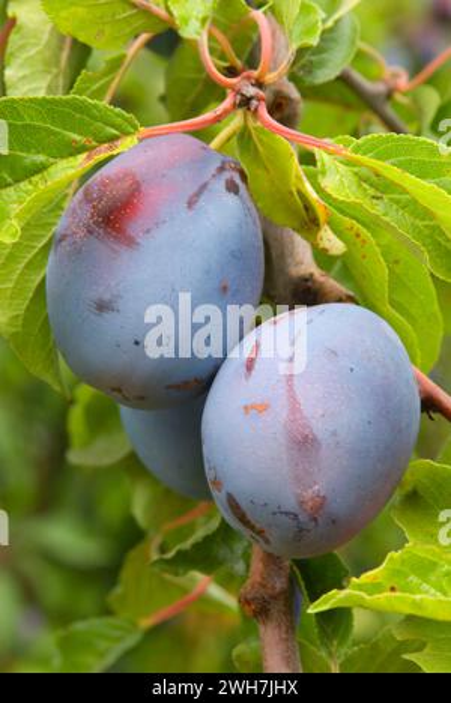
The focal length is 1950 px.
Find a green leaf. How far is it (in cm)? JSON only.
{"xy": [390, 278], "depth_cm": 39.1}
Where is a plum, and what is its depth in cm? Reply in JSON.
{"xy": [149, 268], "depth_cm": 34.8}
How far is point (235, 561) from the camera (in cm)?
40.4
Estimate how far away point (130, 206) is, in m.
0.353
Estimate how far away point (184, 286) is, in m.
0.349
